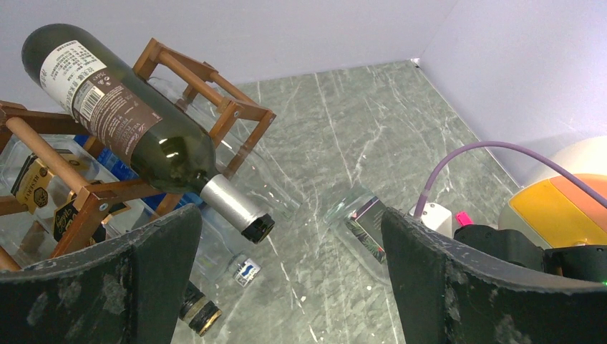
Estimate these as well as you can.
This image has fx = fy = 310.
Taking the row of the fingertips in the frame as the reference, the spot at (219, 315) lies below it.
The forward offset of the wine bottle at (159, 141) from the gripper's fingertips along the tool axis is 0.106 meters.
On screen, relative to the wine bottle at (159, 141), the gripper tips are lower.
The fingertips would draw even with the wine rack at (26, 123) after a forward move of 0.118 meters.
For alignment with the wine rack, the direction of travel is left.
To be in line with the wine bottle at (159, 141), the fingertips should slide 0.118 meters left.
